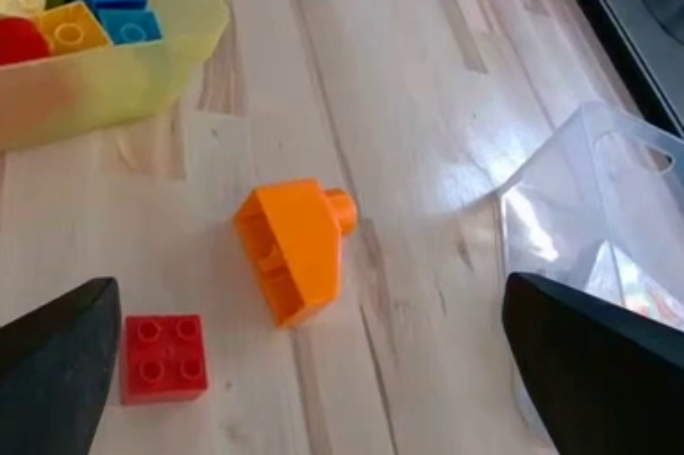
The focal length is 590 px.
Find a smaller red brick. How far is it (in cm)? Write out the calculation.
Location: (161, 357)
Opposite edges: (162, 317), (165, 401)
Apparent size = √((165 - 162)² + (401 - 317)²) = 84 px
Real size ≈ 3.3 cm
Distance = focal length · real size / apparent size = 590 · 3.3 / 84 = 23.2 cm
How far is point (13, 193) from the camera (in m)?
0.264
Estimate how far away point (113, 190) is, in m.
0.286
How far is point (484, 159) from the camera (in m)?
0.412
